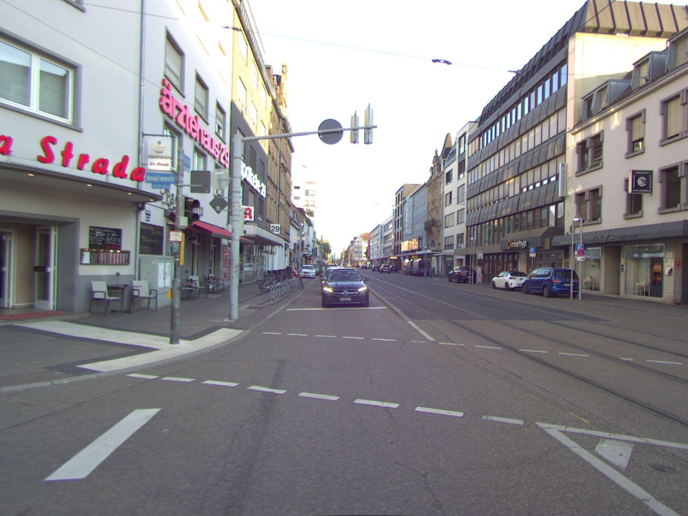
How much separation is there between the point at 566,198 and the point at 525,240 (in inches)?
172

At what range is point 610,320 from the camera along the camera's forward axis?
40.8ft

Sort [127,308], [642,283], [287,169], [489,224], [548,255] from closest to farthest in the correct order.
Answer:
[127,308]
[642,283]
[548,255]
[489,224]
[287,169]

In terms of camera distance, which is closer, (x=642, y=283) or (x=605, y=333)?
(x=605, y=333)

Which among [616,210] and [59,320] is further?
[616,210]

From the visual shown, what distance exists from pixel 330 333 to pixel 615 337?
652cm

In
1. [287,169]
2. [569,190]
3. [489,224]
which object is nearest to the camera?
[569,190]

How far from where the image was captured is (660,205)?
21341 mm

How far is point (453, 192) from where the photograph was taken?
59.7 m

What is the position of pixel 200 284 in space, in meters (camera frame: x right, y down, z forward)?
(-6.83, 1.23, 20.65)

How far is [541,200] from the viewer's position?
33309 millimetres

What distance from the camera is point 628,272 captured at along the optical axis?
23.9 m

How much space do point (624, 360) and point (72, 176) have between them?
38.2ft

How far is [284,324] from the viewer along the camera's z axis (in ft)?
37.2

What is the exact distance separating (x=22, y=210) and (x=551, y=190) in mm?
32259

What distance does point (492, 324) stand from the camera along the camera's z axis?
11.2 m

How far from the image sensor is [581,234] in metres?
25.5

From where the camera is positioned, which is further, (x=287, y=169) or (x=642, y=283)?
(x=287, y=169)

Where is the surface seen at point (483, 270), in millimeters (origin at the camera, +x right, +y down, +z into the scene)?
(15885, 1406, 47449)

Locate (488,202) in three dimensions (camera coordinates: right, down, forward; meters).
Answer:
(16.00, -5.93, 46.16)

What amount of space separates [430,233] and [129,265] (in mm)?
64286

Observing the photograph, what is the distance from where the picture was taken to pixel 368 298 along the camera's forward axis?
1921 centimetres

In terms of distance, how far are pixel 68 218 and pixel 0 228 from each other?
226 centimetres
